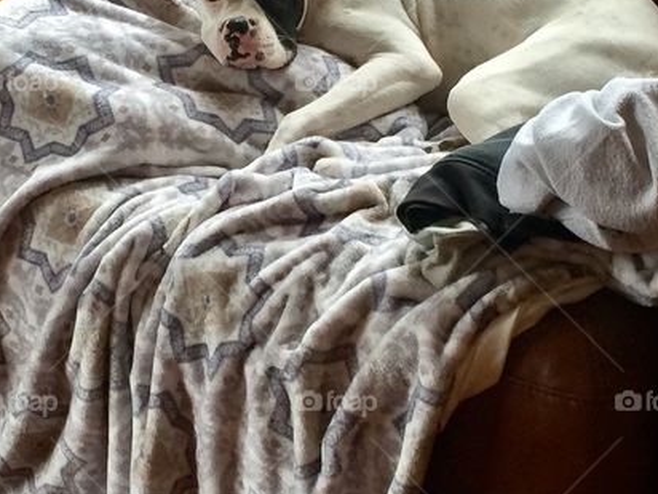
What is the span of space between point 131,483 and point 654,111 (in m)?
0.68

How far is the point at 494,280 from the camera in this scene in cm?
147

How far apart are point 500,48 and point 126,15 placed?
485 millimetres

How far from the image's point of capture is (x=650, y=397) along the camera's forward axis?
1.41m

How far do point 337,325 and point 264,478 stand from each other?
198mm

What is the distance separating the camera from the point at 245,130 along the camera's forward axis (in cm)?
187

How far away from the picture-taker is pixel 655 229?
1.42m

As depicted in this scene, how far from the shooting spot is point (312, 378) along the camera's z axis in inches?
58.6

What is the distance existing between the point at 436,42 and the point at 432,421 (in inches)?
27.2

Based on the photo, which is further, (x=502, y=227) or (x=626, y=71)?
(x=626, y=71)

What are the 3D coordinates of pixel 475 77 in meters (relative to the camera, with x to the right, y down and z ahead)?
(0.18, -0.21, 1.81)

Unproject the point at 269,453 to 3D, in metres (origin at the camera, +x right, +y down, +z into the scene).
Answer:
(-0.06, 0.21, 1.55)

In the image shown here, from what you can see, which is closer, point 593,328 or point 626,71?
point 593,328

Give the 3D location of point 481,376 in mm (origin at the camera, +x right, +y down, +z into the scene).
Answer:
(145, 123, 1429)

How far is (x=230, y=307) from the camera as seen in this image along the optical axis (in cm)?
156

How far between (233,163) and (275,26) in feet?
0.61

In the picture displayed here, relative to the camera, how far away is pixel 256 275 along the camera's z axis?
155cm

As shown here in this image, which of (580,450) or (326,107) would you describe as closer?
(580,450)

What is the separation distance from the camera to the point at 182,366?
62.5 inches

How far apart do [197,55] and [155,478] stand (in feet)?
1.87

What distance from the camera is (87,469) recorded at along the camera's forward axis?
171 centimetres
